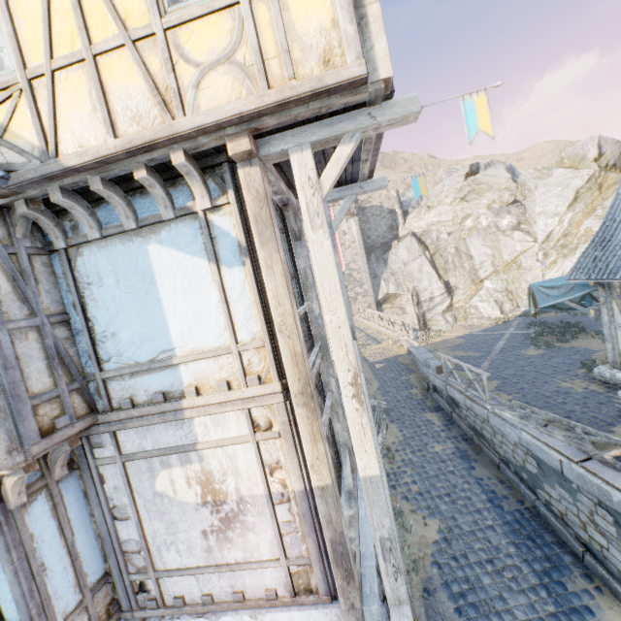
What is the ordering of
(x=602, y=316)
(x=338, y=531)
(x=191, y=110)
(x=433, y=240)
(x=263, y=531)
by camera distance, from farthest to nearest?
(x=433, y=240) → (x=602, y=316) → (x=263, y=531) → (x=338, y=531) → (x=191, y=110)

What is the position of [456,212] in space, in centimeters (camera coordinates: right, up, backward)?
(1724, 1151, -3666)

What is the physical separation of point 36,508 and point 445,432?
1209 cm

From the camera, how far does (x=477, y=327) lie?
67.1 feet

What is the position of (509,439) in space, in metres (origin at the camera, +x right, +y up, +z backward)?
(5.88, -3.79, -9.16)

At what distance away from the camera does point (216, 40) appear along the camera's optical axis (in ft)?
9.89

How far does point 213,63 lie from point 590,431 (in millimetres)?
10779

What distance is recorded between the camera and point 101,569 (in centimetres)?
455

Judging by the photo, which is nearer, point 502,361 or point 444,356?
point 444,356

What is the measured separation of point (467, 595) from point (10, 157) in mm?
11226

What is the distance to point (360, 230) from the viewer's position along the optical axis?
41.0 metres

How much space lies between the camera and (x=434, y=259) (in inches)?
1484

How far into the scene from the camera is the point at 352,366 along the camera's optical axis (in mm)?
3627

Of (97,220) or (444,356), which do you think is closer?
(97,220)

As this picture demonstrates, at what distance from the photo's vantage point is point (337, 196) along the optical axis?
6.08 meters

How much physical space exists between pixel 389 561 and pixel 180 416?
126 inches

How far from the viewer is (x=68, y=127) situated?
3297mm

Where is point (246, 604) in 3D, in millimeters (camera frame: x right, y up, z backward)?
(-885, -4088, -4324)

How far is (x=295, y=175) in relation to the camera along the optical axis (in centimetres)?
346

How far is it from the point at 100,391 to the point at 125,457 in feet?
3.22

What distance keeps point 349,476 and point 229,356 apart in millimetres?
4012

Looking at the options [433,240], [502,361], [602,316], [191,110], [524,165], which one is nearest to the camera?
[191,110]

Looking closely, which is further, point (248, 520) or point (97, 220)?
point (248, 520)
